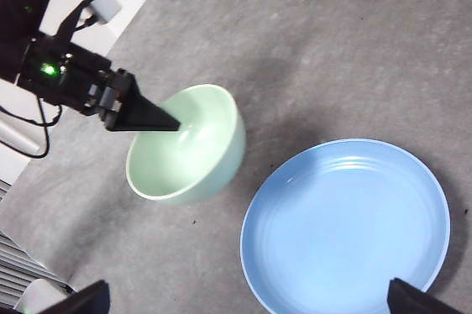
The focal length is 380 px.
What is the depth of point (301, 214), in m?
0.40
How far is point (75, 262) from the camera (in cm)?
55.2
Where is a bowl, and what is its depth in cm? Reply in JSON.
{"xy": [187, 147], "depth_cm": 43.9}
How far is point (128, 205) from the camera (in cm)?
55.6
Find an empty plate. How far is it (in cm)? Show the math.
Location: (347, 236)
Opposite edges: (262, 304), (427, 167)
Span in pixels = √((427 − 262)² + (304 − 167)²) = 214 px
True span ≈ 19.5 cm
Depth = focal length × true span ÷ span in pixels = 380 × 19.5 ÷ 214 = 34.6 cm
